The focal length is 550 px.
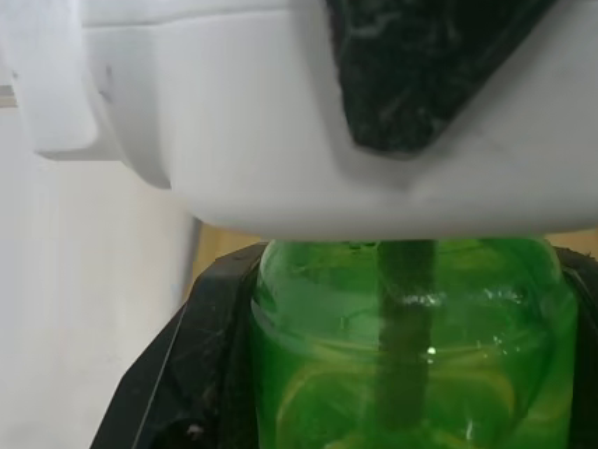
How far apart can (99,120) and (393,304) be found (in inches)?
1.43

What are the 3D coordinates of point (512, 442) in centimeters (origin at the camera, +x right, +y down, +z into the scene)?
(2.6, 2.6, 6.4)

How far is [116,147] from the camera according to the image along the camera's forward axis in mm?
57

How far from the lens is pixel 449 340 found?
0.06 m

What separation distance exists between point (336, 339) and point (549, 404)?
2.8 cm

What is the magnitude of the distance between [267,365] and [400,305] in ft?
0.06

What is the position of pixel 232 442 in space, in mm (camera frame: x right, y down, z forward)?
(-8, 25, 64)

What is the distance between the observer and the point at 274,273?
0.07 metres

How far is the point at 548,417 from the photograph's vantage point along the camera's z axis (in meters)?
0.07

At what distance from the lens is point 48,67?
0.05 metres

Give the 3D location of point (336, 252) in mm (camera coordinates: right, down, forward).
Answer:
(4, 3, 66)

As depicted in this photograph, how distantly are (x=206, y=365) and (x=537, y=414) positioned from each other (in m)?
0.04

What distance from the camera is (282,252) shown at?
7.0 centimetres

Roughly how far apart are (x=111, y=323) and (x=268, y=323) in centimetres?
18.3

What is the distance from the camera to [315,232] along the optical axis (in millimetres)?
54

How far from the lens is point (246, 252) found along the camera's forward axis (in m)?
0.08

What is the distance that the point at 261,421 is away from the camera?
73 millimetres

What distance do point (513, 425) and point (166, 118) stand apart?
52 mm
